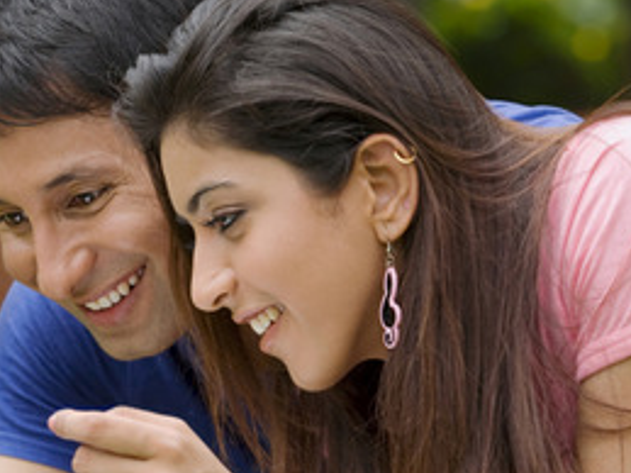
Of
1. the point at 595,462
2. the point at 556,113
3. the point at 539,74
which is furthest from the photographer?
the point at 539,74

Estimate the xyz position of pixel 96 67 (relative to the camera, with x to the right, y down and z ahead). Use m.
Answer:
(-0.35, -0.27, 3.18)

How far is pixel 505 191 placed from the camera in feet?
8.66

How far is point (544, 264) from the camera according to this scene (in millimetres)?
2589

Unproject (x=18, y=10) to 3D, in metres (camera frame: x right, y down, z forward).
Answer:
(-0.49, -0.37, 3.29)

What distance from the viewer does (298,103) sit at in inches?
102

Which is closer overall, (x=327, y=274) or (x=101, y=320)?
(x=327, y=274)

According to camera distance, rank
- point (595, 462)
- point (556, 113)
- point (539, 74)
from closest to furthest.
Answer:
point (595, 462) → point (556, 113) → point (539, 74)

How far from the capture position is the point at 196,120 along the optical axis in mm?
2653

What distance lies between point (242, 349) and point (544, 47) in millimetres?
10862

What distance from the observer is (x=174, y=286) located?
9.57ft

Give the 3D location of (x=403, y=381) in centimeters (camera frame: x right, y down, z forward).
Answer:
(11, 19, 259)

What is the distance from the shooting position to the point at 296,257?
8.48 feet

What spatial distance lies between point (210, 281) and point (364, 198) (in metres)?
0.23

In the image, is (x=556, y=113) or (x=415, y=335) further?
(x=556, y=113)

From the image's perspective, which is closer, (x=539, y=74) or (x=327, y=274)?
(x=327, y=274)

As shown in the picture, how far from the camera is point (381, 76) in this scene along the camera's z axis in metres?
2.63

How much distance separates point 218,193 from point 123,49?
70cm

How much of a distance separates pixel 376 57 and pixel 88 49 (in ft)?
2.35

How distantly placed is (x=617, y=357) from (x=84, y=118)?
3.48ft

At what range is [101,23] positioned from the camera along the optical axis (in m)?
3.25

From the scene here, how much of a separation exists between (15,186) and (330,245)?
2.42 ft

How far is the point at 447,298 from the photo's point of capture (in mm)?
2564
